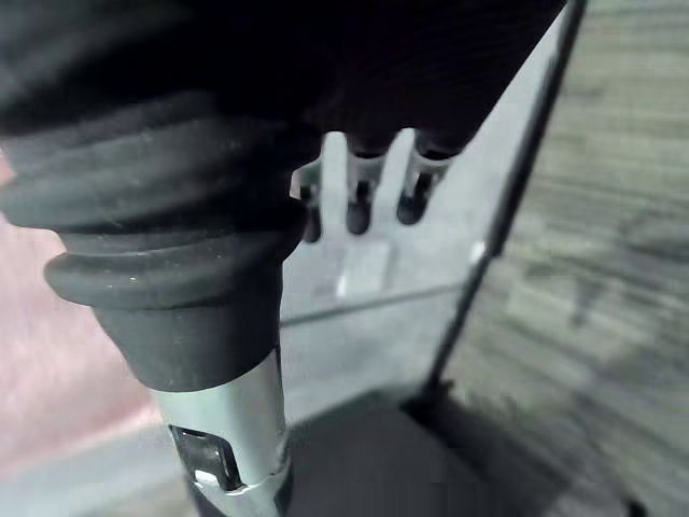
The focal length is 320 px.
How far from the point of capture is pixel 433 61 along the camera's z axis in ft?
0.208

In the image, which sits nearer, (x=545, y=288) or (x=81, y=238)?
(x=81, y=238)

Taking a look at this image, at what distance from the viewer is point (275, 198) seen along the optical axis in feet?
0.198

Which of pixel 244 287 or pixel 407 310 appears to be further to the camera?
pixel 407 310

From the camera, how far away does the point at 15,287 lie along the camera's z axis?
9.85 inches

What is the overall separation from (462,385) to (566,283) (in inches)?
13.93

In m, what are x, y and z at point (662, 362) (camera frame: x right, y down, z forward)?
(0.521, 0.144, 0.502)

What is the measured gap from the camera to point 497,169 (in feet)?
1.990

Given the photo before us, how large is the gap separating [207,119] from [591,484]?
85.9cm

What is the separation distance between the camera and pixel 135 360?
0.221 ft

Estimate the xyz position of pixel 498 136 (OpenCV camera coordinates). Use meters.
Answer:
(0.290, -0.236, 0.568)

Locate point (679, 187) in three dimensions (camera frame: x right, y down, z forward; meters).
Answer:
(0.511, -0.122, 0.466)

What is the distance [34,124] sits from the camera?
4.0cm

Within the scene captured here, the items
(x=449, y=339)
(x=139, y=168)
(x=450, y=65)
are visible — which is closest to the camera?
(x=139, y=168)

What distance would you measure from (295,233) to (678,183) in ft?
2.183

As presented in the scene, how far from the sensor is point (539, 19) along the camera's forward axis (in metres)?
0.064

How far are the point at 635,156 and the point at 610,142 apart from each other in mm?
44

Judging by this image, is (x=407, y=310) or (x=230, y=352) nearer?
(x=230, y=352)

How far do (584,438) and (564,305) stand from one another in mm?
254

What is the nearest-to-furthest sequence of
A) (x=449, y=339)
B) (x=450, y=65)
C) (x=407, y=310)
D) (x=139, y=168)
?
1. (x=139, y=168)
2. (x=450, y=65)
3. (x=407, y=310)
4. (x=449, y=339)

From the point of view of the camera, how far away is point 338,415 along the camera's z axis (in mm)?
613

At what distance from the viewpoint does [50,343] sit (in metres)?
0.274
